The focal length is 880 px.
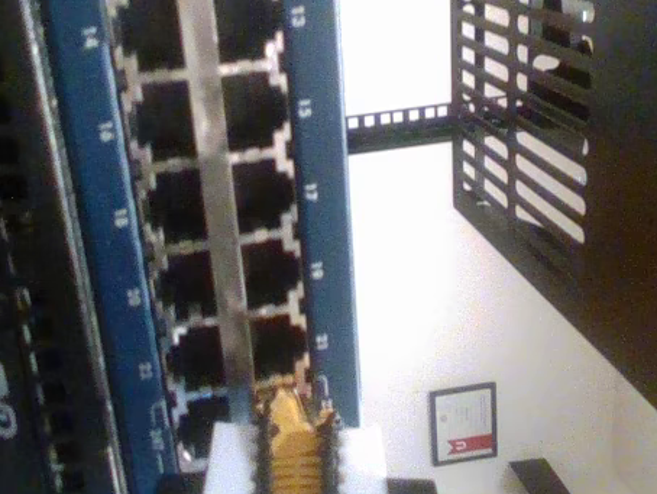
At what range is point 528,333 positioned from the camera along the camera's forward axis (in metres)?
3.054

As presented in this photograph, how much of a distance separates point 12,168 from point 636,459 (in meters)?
3.378

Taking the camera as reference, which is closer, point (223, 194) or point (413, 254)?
point (223, 194)

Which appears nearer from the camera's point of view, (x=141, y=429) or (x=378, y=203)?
(x=141, y=429)

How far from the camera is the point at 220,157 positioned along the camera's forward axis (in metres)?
0.138

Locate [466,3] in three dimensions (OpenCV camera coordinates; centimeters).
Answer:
(8.4, -14.9, 54.4)

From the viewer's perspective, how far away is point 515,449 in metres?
3.207

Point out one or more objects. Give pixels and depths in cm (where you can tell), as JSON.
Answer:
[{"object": "plug", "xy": [288, 402]}, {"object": "cable", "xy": [291, 480]}, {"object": "blue switch", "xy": [324, 125], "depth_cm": 14.0}]

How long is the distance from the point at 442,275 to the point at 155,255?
110.18 inches

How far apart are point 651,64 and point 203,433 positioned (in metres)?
0.248

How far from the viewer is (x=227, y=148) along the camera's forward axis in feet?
0.453

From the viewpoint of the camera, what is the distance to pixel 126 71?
0.130 metres

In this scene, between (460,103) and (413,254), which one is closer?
(460,103)

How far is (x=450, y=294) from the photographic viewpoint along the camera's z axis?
9.644 feet

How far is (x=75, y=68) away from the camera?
12.8 cm

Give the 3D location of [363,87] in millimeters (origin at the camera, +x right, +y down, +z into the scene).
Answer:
(107, -480, 2663)

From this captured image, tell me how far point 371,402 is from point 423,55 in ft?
3.869

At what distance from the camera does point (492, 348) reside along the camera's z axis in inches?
119.89
